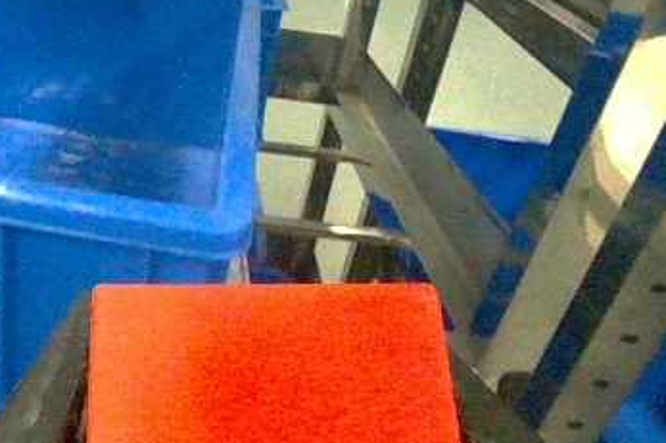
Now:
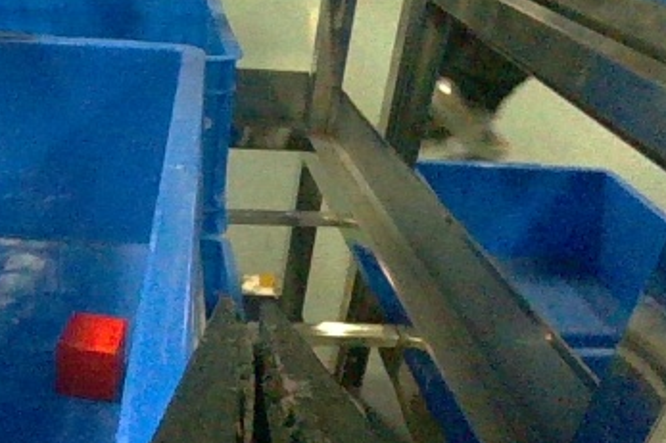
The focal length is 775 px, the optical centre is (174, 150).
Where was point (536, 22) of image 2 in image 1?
[525, 0]
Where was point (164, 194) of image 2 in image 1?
[237, 79]
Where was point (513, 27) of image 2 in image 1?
[509, 4]
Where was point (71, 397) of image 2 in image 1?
hidden
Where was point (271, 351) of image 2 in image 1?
on the gripper
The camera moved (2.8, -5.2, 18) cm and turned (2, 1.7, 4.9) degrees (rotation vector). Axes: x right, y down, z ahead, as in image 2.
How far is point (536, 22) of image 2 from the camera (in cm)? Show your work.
In image 1: (525, 0)
Lens distortion: small
Corrected for the turn = (525, 0) rotated by (-2, -1.7, -4.9) degrees = (483, 2)
Parallax in x = 483 − 536 = -53 px
Pixels from centre = 483 − 174 = 309 px
Depth = (focal length × move right − pixels from centre × move ahead) / parallax = (775 × 2.8 − 309 × 18) / (-53) = (2170 − 5562) / (-53) = -3392 / (-53) = 64.0 cm
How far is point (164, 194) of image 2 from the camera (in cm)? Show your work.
In image 1: (237, 79)
Lens distortion: small
Corrected for the turn = (237, 79) rotated by (-2, -1.7, -4.9) degrees = (209, 102)
Parallax in y = 102 − 194 = -92 px
Pixels from centre = 102 − 150 = -48 px
Depth = (focal length × move down − pixels from centre × move ahead) / parallax = (775 × (-5.2) − (-48) × 18) / (-92) = (-4030 − (-864)) / (-92) = -3166 / (-92) = 34.4 cm
